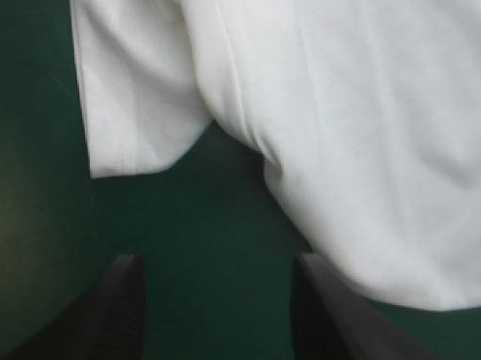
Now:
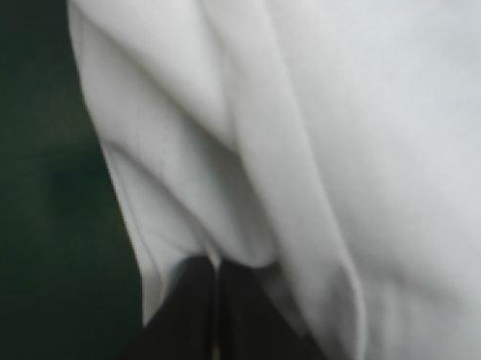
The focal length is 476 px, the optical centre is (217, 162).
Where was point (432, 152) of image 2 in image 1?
[271, 29]
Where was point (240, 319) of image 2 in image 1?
on the gripper
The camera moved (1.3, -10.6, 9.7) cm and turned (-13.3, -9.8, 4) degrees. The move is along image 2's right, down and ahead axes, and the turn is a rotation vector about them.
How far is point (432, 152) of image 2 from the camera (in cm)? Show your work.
In image 1: (271, 29)
Lens distortion: small
With the camera's turn undone = (271, 29) rotated by (13.3, 9.8, -4) degrees = (351, -116)
Shift in y = -116 - 152 = -268 px
Pixels from centre = -116 - 162 = -278 px
Depth = (focal length × move down - pixels from centre × move ahead) / shift = (476 × (-10.6) - (-278) × 9.7) / (-268) = (-5045.6 - (-2696.6)) / (-268) = -2349 / (-268) = 8.8 cm
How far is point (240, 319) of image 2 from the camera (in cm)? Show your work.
In image 1: it moves with the camera, so can't triangulate
Estimated depth ≈ 8.6 cm
